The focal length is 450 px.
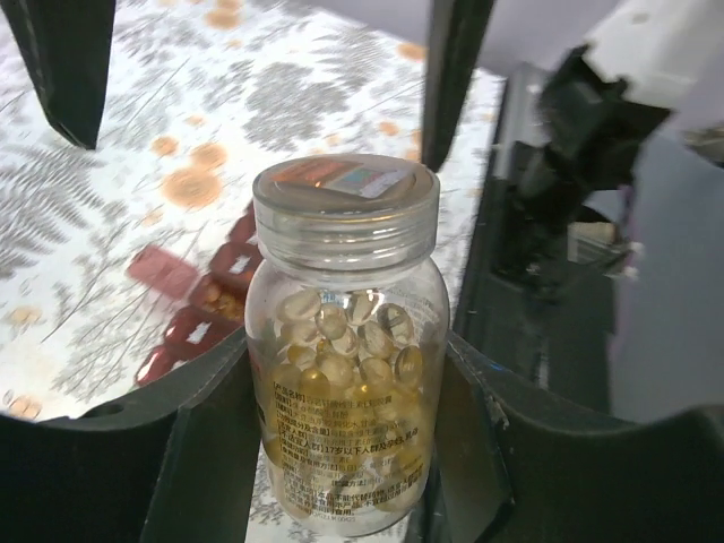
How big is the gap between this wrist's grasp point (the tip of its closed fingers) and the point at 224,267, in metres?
0.176

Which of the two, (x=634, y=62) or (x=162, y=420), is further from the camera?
(x=634, y=62)

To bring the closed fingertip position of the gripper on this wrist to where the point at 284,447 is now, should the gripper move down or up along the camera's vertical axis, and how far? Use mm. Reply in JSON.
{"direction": "down", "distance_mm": 24}

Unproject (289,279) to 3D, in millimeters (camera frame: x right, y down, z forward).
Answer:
(-14, 1, 98)

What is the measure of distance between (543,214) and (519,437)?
0.381m

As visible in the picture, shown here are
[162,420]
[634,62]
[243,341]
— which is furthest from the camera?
[634,62]

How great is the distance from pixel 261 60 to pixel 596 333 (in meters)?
0.436

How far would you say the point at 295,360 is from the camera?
9.8cm

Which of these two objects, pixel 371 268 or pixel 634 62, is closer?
pixel 371 268

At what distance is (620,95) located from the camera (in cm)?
29.5

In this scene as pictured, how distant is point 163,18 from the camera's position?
49.9cm

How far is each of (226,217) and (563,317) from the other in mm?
288

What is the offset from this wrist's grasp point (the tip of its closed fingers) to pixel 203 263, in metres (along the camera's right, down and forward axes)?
(-0.109, -0.027, 0.177)

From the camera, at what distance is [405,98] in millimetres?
506

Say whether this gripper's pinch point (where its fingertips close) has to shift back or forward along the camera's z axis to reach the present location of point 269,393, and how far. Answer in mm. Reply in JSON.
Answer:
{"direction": "back", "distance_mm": 44}

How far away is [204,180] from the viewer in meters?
0.373

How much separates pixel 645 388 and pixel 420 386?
32.8 cm

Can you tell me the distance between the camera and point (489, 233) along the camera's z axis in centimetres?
40.5

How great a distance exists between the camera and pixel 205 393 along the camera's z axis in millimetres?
84

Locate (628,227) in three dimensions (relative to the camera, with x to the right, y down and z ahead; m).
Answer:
(0.284, -0.049, 0.454)

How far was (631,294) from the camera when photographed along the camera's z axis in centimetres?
40.1

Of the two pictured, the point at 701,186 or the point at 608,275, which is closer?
the point at 608,275

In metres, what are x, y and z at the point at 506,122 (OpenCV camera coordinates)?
(0.181, -0.180, 0.521)

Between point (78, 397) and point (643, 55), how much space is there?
0.407 meters

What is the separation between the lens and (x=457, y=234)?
397 mm

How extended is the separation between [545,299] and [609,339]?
6.0 cm

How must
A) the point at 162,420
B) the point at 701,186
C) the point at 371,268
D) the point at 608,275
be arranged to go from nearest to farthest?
the point at 162,420, the point at 371,268, the point at 608,275, the point at 701,186
